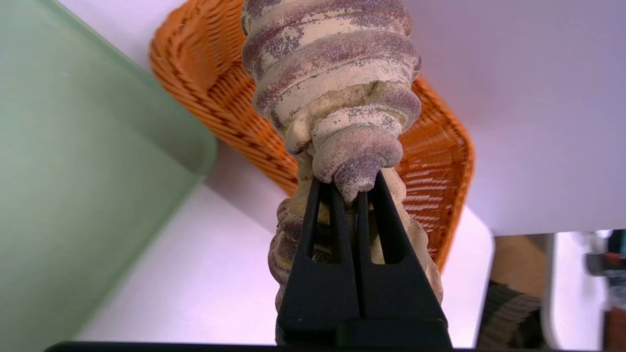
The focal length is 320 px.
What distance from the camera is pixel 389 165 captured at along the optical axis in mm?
105

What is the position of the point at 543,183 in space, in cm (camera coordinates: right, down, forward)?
(27.6, 0.6, 38.1)

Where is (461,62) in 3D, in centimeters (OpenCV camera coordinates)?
(14.8, -11.7, 31.9)

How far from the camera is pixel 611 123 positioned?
297mm

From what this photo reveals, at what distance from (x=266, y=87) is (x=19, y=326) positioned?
0.230 meters

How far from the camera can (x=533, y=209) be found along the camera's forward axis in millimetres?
420

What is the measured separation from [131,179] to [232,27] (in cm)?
15.0

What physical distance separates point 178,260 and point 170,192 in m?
0.056

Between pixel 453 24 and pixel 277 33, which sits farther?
pixel 453 24

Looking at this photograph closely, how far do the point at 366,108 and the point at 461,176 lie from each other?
267 mm

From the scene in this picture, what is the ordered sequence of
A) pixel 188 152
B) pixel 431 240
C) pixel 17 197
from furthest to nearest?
pixel 431 240 > pixel 188 152 > pixel 17 197

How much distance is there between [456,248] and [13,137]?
1.588 ft

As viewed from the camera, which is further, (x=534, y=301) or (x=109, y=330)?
(x=534, y=301)

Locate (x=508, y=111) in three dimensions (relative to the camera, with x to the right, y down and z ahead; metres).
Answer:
(0.205, -0.071, 0.335)

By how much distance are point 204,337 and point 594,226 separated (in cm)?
46.3

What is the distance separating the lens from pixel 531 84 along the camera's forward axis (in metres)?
0.305

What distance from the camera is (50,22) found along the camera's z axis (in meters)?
0.245

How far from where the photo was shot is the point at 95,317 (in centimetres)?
21.8

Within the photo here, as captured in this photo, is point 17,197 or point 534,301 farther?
point 534,301

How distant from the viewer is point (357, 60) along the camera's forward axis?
0.331 ft

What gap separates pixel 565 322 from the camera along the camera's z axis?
55.4 centimetres

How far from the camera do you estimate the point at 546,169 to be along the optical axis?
1.198 feet

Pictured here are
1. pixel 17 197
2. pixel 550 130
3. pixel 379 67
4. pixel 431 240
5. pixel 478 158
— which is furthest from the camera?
pixel 478 158
